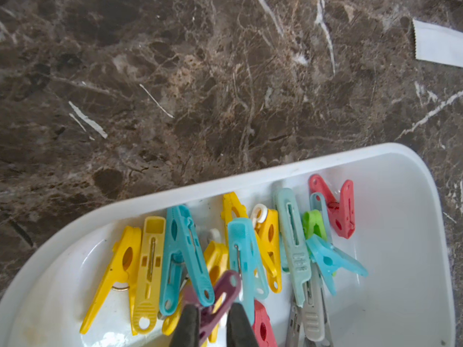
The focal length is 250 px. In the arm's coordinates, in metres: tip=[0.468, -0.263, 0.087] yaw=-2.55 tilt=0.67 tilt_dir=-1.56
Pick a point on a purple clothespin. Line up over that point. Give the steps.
Purple clothespin: at (225, 290)
Where the gripper would land: (181, 286)
Error right in the image ≈ 0.019 m
Error up in the image ≈ -0.001 m
Image right, in the arm's axes = (cos(yaw), sin(yaw)) = (cos(-2.55), sin(-2.55)) = (-0.830, -0.558)
Image up, in the arm's axes = (-sin(yaw), cos(yaw)) = (0.558, -0.830)
Move = error right * image right + error up * image up = 0.019 * (-0.830, -0.558) + (-0.001) * (0.558, -0.830) = (-0.016, -0.010) m
Goal = tip + move = (0.468, -0.263) + (-0.016, -0.010) = (0.452, -0.273) m
Length of the move = sqrt((-0.016)^2 + (-0.010)^2) = 0.019 m
Lined up already (within 0.02 m)? 0.019 < 0.02, so yes
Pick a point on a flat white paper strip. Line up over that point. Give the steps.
Flat white paper strip: at (449, 46)
Where the gripper would land: (181, 286)
Error right in the image ≈ 0.332 m
Error up in the image ≈ 0.212 m
Image right, in the arm's axes = (cos(yaw), sin(yaw)) = (cos(-2.55), sin(-2.55)) = (-0.830, -0.558)
Image up, in the arm's axes = (-sin(yaw), cos(yaw)) = (0.558, -0.830)
Move = error right * image right + error up * image up = 0.332 * (-0.830, -0.558) + 0.212 * (0.558, -0.830) = (-0.157, -0.361) m
Goal = tip + move = (0.468, -0.263) + (-0.157, -0.361) = (0.311, -0.624) m
Length of the move = sqrt((-0.157)^2 + (-0.361)^2) = 0.394 m
Lined up already (within 0.02 m)? 0.394 >= 0.02, so no
